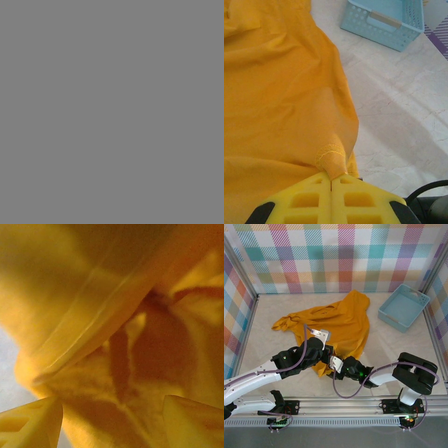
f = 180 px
(1) Give the depth of the t-shirt seen at column 253, row 93 relative to the camera.
1: 31.4 centimeters
2: 14.7 centimeters
Solution: 1
(2) In this image, is the surface at column 325, row 26 over 30 centimeters away from the camera?
1: Yes
2: No
Solution: 1
(3) Judging by depth only, is the surface at column 272, row 140 nearer to the viewer than the surface at column 327, row 167?
1: Yes
2: No
Solution: 2
(4) How far are the t-shirt seen at column 253, row 93 and the surface at column 361, row 85 from each other?
1: 42.9 centimeters
2: 23.2 centimeters
3: 79.2 centimeters
Solution: 2
(5) need distance the surface at column 443, row 165 to the surface at column 391, row 100
1: 38.2 centimeters
2: 176.4 centimeters
3: 82.1 centimeters
4: 17.8 centimeters
Solution: 4
(6) How far apart are the surface at column 272, row 140 and the surface at column 327, row 167 in real space, point to point?
1: 21.2 centimeters
2: 10.4 centimeters
Solution: 1
(7) Is the surface at column 361, row 85 nearer than 70 centimeters to the camera or not?
1: Yes
2: No
Solution: 1
(8) How far away does the surface at column 443, row 165 sit from the point where this was shot?
1: 75.3 centimeters
2: 39.3 centimeters
Solution: 2
